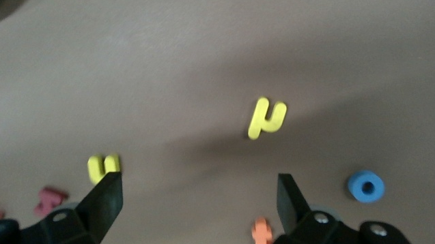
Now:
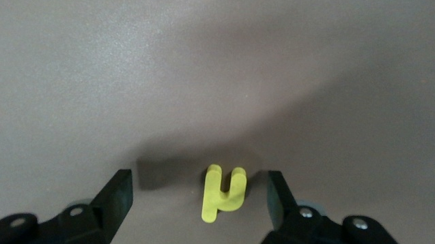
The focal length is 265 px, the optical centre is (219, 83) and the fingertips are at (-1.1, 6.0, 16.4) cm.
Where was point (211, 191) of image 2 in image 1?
[259, 113]
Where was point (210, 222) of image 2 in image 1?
[254, 139]
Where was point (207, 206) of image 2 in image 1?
[254, 125]
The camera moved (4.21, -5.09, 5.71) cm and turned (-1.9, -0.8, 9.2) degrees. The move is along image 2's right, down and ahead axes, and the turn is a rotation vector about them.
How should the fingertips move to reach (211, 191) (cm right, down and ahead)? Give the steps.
In image 1: (259, 113)
Lens distortion: small
With the camera's turn undone = (259, 113) rotated by (1.9, 0.8, -9.2) degrees = (266, 97)
Parallax in y = 97 - 191 = -94 px
Pixels from centre = 97 - 83 = 14 px
Depth = (focal length · move down - pixels from centre · move ahead) / parallax = (265 · (-5.09) - 14 · 5.71) / (-94) = (-1348.85 - 79.94) / (-94) = -1428.79 / (-94) = 15.2 cm
Right of the camera = (x - centre x) · depth / focal length = (211 - 219) · 15.2 / 265 = -0.5 cm
Down from the camera = (y - centre y) · depth / focal length = (191 - 83) · 15.2 / 265 = 6.2 cm
From the fingertips = (right, down, depth) - fingertips = (-0.5, 6.2, 15.2) - (-1.1, 6.0, 16.4) = (0.6, 0.2, -1.2) cm
Would the fingertips close on that exact spot? yes
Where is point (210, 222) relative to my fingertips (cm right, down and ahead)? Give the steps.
In image 1: (254, 139)
Lens distortion: small
With the camera's turn undone = (254, 139) rotated by (1.9, 0.8, -9.2) degrees = (265, 123)
Parallax in y = 123 - 222 = -99 px
Pixels from centre = 123 - 83 = 40 px
Depth = (focal length · move down - pixels from centre · move ahead) / parallax = (265 · (-5.09) - 40 · 5.71) / (-99) = (-1348.85 - 228.4) / (-99) = -1577.25 / (-99) = 15.9 cm
Right of the camera = (x - centre x) · depth / focal length = (210 - 219) · 15.9 / 265 = -0.5 cm
Down from the camera = (y - centre y) · depth / focal length = (222 - 83) · 15.9 / 265 = 8.3 cm
From the fingertips = (right, down, depth) - fingertips = (-0.5, 8.3, 15.9) - (-1.1, 6.0, 16.4) = (0.6, 2.3, -0.5) cm
Would the fingertips close on that exact spot? no
